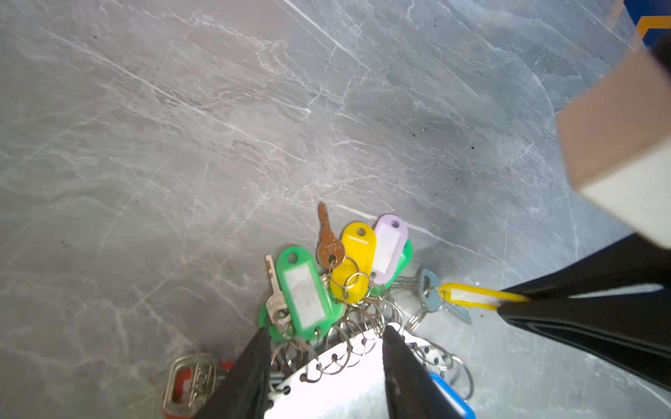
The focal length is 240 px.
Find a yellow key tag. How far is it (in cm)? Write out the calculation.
Pixel: (360, 240)
Endpoints: (345, 301), (362, 223)
Size in the image = √((362 − 345)² + (301 − 223)²) = 80 px
Actual size ≈ 4.7 cm
Distance = focal length × actual size / size in the image = 240 × 4.7 / 80 = 14.1 cm
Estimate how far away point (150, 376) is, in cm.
10.9
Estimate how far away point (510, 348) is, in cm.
17.8
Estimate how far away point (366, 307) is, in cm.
14.6
